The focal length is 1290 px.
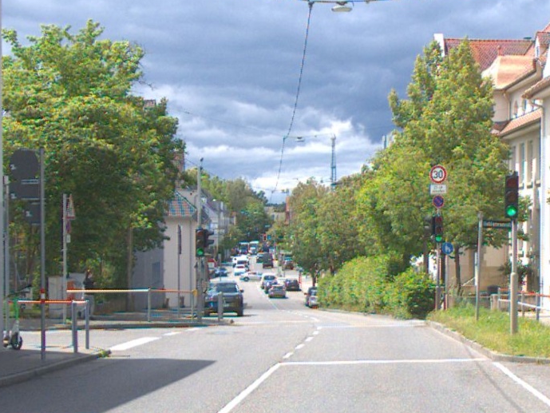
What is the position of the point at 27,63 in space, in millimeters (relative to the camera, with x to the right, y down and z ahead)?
(-8785, -4819, 46846)

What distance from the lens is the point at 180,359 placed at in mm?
27123

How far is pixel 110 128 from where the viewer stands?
4460cm

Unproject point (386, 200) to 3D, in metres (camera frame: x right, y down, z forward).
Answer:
(4.13, -0.23, 47.37)

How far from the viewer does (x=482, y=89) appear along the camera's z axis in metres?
76.8

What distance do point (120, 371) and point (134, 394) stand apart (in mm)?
5015

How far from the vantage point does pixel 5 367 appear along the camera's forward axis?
2333cm

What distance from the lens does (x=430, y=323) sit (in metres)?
39.5

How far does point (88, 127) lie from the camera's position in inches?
1885

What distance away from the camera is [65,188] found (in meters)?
45.5

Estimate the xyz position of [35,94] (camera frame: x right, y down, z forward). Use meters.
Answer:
(-8.41, -3.73, 46.30)

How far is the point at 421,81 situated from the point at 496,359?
173ft

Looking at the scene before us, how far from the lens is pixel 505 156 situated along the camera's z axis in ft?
249

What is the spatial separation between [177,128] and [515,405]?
51888 mm

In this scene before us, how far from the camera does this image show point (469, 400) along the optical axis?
16875mm
